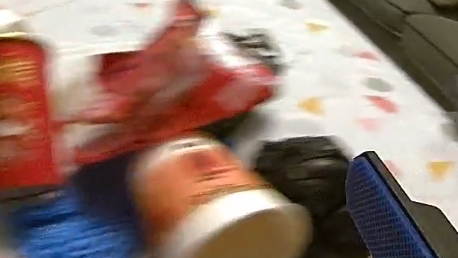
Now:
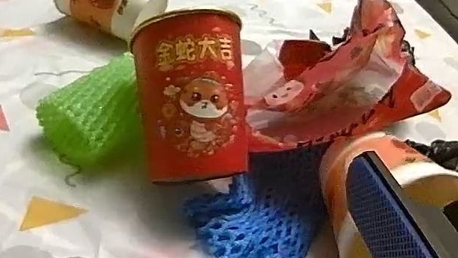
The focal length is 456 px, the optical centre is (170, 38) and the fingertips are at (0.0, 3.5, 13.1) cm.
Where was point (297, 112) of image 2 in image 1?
[122, 122]
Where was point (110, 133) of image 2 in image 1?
out of view
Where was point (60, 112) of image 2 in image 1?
out of view
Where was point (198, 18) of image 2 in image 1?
out of view
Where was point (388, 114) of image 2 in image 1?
[192, 117]
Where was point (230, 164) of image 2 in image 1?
[37, 177]
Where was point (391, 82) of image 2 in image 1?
[191, 84]
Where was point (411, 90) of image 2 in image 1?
[214, 90]
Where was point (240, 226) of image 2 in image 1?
[61, 235]
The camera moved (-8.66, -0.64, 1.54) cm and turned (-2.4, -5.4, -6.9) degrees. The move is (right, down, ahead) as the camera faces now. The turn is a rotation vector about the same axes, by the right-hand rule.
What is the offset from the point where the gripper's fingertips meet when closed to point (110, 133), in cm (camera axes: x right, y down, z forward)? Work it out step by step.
Same point in image 1: out of view, so can't triangulate
Depth ≈ 24.7 cm
Right of the camera ≈ -3.4 cm
Down from the camera ≈ 5.3 cm
From the fingertips = (right, down, depth) − fingertips = (-3.4, 5.3, 24.7) − (0.0, 3.5, 13.1) = (-3.4, 1.8, 11.6) cm
If I closed now, would that point be between the fingertips? no
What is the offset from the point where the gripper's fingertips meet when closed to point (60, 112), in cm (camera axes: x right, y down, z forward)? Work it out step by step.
Same point in image 1: out of view, so can't triangulate
Depth ≈ 24.6 cm
Right of the camera ≈ -6.1 cm
Down from the camera ≈ 4.1 cm
From the fingertips = (right, down, depth) − fingertips = (-6.1, 4.1, 24.6) − (0.0, 3.5, 13.1) = (-6.1, 0.6, 11.5) cm
If I closed now, would that point be between the fingertips? no
